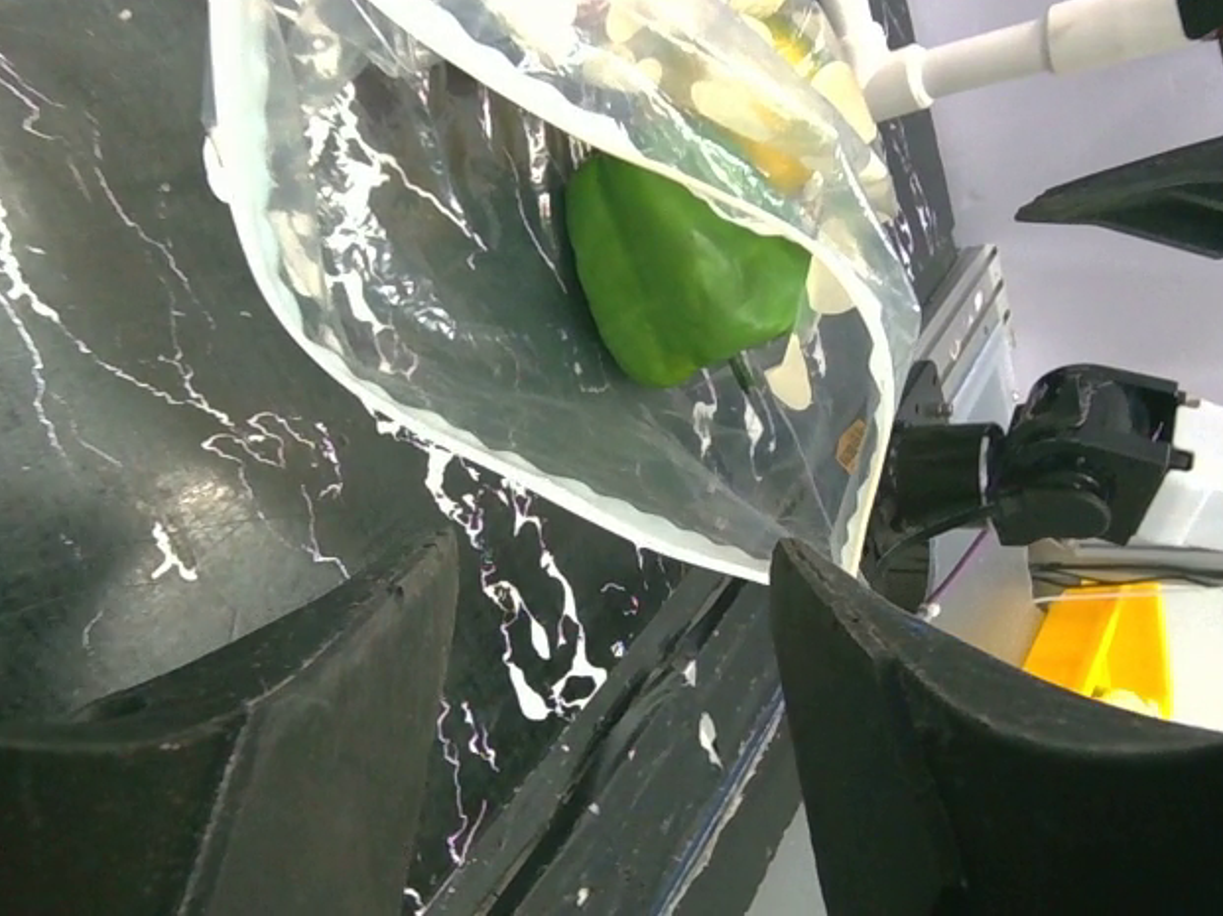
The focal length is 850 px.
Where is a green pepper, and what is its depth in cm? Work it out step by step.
Position in the image: (692, 284)
Endpoints: (569, 237), (771, 340)
Size in pixels = √((771 − 569)² + (340 − 237)²) = 227 px
Real size ≈ 7.9 cm
Distance from the camera = focal length × real size / size in pixels = 850 × 7.9 / 227 = 29.6 cm
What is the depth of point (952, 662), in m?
0.090
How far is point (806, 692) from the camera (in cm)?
11.7
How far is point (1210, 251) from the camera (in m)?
0.268
